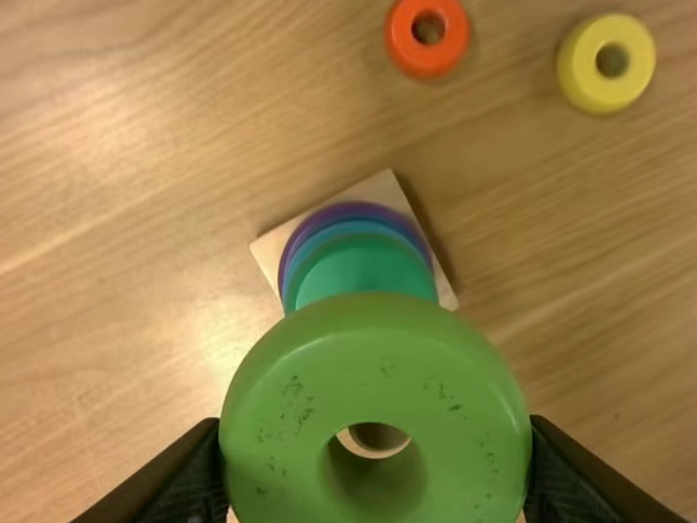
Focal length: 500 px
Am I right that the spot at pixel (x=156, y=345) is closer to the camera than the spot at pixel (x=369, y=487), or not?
nope

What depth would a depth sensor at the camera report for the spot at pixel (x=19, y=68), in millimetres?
265 mm

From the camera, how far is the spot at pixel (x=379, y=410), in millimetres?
75 mm

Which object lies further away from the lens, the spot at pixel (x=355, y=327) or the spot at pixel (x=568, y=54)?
the spot at pixel (x=568, y=54)

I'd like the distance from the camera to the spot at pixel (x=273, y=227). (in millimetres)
279 mm

